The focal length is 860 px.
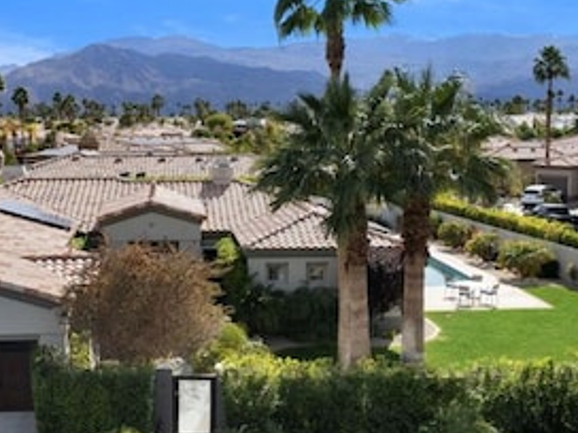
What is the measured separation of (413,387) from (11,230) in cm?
1618

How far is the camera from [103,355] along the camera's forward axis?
21123mm

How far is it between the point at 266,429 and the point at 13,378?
23.0ft

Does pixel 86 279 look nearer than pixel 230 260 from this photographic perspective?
Yes

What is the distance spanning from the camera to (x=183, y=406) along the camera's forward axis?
19560 millimetres

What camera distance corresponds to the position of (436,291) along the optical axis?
37843 millimetres

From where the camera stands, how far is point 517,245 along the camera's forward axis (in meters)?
42.1

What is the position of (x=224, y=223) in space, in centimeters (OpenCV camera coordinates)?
(-253, 28, 3331)

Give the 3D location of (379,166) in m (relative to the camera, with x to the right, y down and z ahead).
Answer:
(2.19, -1.24, 21.55)

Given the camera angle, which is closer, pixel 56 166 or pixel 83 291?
pixel 83 291

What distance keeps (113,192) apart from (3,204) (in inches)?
229

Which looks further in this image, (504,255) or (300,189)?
(504,255)

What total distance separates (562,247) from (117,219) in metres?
21.3

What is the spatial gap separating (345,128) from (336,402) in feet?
22.2

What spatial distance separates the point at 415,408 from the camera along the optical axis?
19505mm

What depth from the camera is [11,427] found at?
20.4 m

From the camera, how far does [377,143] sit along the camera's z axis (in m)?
21.4

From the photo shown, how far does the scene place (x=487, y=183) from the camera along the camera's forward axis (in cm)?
2293

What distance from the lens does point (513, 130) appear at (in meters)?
23.3

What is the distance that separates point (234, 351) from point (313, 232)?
26.3ft

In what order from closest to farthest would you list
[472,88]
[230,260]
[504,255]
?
[472,88]
[230,260]
[504,255]

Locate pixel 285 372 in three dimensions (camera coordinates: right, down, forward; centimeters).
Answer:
(-10, 351, 1961)

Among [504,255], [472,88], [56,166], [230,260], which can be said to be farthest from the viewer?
[56,166]
